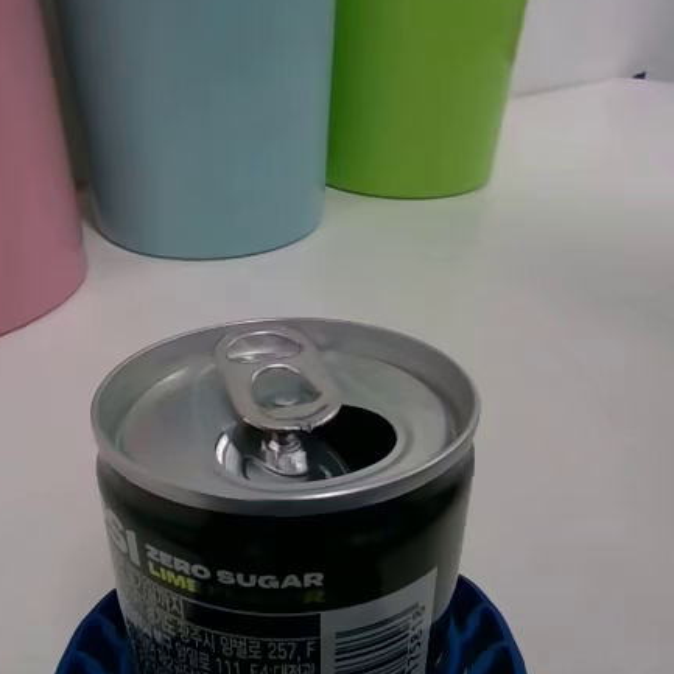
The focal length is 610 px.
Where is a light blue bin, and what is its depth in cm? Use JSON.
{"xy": [200, 53], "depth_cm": 28.8}
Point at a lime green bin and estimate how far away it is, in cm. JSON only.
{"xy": [431, 5], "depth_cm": 35.9}
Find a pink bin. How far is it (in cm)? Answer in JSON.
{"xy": [3, 229], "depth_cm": 26.7}
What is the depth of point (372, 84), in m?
0.390
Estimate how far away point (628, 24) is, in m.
0.727
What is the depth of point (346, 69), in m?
0.391
